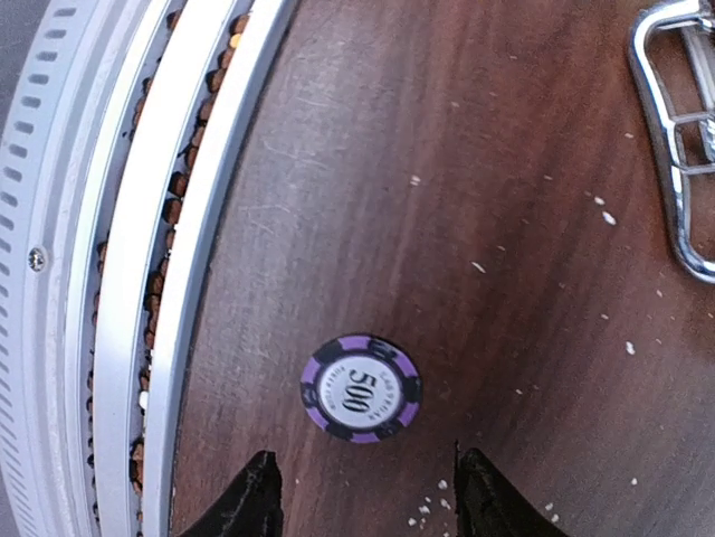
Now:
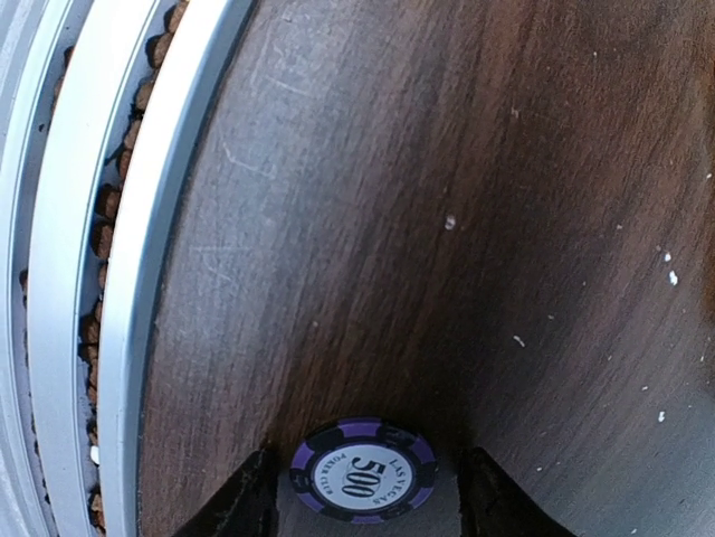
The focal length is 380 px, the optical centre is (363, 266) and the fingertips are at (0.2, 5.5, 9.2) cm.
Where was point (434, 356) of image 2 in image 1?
[414, 280]
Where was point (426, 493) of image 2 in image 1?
[412, 410]
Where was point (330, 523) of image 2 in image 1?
[334, 443]
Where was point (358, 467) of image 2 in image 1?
[354, 380]
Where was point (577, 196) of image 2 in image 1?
[508, 156]
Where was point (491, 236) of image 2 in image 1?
[445, 188]
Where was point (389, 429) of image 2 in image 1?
[377, 342]
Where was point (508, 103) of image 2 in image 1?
[449, 98]
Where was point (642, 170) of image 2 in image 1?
[561, 135]
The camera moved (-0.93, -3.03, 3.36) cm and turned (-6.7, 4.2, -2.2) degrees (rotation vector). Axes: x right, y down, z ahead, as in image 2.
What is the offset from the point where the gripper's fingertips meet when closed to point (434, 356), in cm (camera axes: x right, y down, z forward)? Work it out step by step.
In image 1: (414, 280)
Lens distortion: small
Corrected for the turn = (414, 280) rotated by (6.7, -4.2, 2.2) degrees = (386, 237)
Disparity in y = 237 - 356 = -119 px
Pixels from centre = 237 - 266 = -29 px
Depth = (focal length · move down - pixels from centre · move ahead) / disparity = (380 · (-3.03) - (-29) · 3.36) / (-119) = (-1151.4 - (-97.44)) / (-119) = -1053.96 / (-119) = 8.9 cm
Right of the camera = (x - centre x) · depth / focal length = (434 - 363) · 8.9 / 380 = 1.7 cm
Down from the camera = (y - centre y) · depth / focal length = (356 - 266) · 8.9 / 380 = 2.1 cm
Offset = (right, down, depth) - fingertips = (1.7, 2.1, 8.9) - (0.2, 5.5, 9.2) = (1.5, -3.4, -0.3) cm
Between the fingers? no
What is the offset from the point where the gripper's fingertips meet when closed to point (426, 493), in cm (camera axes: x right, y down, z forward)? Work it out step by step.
In image 1: (412, 410)
Lens distortion: too large to triangulate
Depth by eye ≈ 9.3 cm
Right of the camera ≈ 1.8 cm
Down from the camera ≈ 6.4 cm
Offset = (right, down, depth) - fingertips = (1.8, 6.4, 9.3) - (0.2, 5.5, 9.2) = (1.6, 0.9, 0.1) cm
Between the fingers? yes
